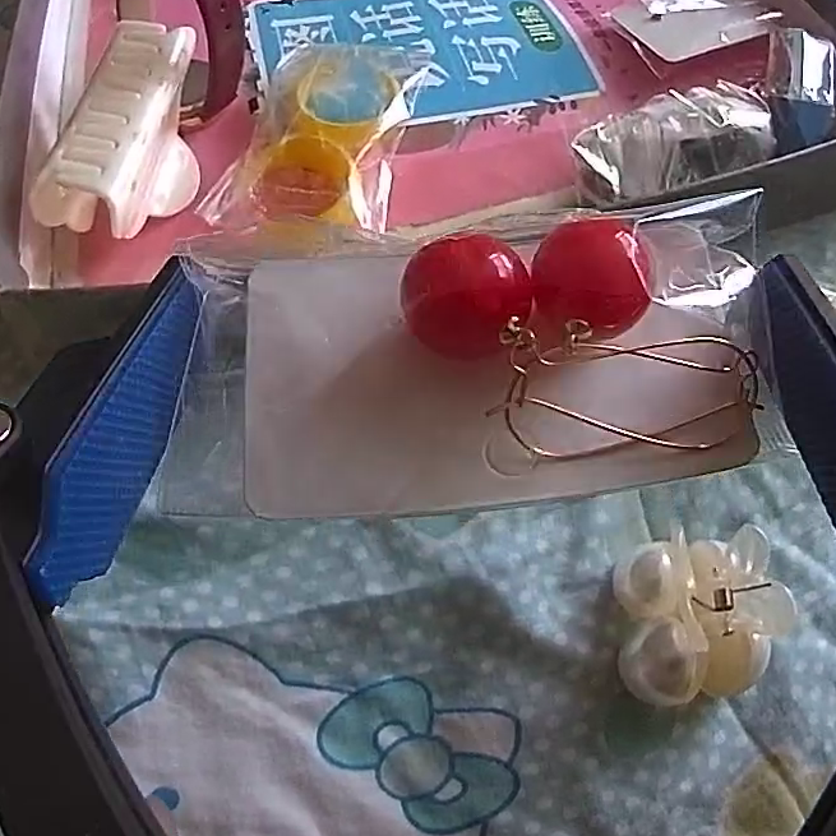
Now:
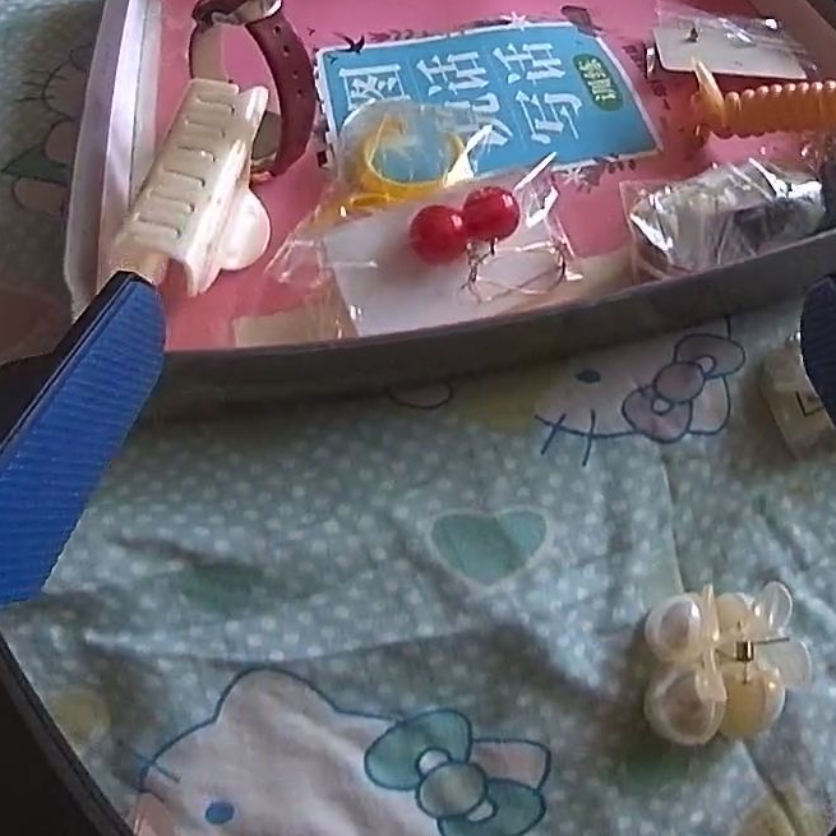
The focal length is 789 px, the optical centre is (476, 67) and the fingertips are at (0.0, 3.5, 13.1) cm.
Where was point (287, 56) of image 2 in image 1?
out of view
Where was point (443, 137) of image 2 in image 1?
[378, 78]
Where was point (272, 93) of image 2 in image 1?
[200, 35]
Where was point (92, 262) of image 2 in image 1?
[15, 205]
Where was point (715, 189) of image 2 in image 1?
[659, 117]
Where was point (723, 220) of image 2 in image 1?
[669, 147]
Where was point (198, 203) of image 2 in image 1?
[123, 140]
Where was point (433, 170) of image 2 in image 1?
[368, 110]
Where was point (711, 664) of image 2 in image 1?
[688, 615]
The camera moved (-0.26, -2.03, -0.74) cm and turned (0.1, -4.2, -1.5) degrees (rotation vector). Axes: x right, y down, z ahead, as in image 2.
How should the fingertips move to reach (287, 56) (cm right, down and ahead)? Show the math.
In image 1: out of view, so can't triangulate
Depth by eye ≈ 22.7 cm
Right of the camera = (x − centre x) × depth / focal length = (287 − 476) × 22.7 / 789 = -5.4 cm
Down from the camera = (y − centre y) × depth / focal length = (56 − 67) × 22.7 / 789 = -0.3 cm
Offset = (right, down, depth) − fingertips = (-5.4, -0.3, 22.7) − (0.0, 3.5, 13.1) = (-5.4, -3.8, 9.6) cm
Between the fingers? no
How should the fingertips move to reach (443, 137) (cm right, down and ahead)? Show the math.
In image 1: (378, 78)
Lens distortion: small
Corrected for the turn = (378, 78) rotated by (-0.1, 4.2, 1.5) degrees = (436, 78)
Shift in y = 78 − 137 = -59 px
Pixels from centre = 78 − 67 = 11 px
Depth = (focal length × move down − pixels from centre × move ahead) / shift = (789 × (-2.03) − 11 × (-0.74)) / (-59) = (-1601.67 − (-8.14)) / (-59) = -1593.53 / (-59) = 27.0 cm
Right of the camera = (x − centre x) × depth / focal length = (443 − 476) × 27.0 / 789 = -1.1 cm
Down from the camera = (y − centre y) × depth / focal length = (137 − 67) × 27.0 / 789 = 2.4 cm
Offset = (right, down, depth) − fingertips = (-1.1, 2.4, 27.0) − (0.0, 3.5, 13.1) = (-1.1, -1.1, 13.9) cm
Between the fingers? no
